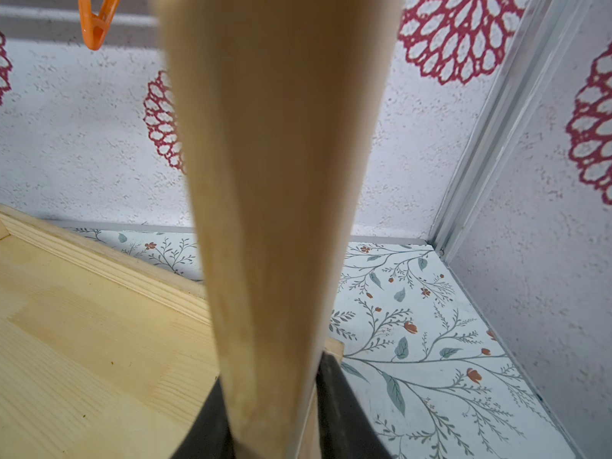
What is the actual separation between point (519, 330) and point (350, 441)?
43.8 centimetres

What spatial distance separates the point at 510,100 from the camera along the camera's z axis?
0.391 metres

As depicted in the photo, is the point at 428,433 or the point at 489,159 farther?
the point at 489,159

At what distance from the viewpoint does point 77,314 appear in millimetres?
287

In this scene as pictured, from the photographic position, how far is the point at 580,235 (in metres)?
0.324

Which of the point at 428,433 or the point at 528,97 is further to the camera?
the point at 528,97

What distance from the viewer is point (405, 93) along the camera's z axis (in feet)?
1.322

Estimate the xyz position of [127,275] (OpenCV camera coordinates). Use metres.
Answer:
(-0.239, 0.058, 0.319)

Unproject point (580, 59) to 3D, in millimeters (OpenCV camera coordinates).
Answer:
(310, -181, 323)

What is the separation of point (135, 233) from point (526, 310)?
615 millimetres

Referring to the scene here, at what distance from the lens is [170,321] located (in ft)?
0.992

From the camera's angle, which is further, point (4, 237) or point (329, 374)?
point (4, 237)

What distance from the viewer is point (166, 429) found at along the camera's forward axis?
0.732 feet

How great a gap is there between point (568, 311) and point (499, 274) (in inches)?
3.77

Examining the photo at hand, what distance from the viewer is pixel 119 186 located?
45.0 cm

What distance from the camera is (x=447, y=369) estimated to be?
31.4cm

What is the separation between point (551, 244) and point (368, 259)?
0.730 feet
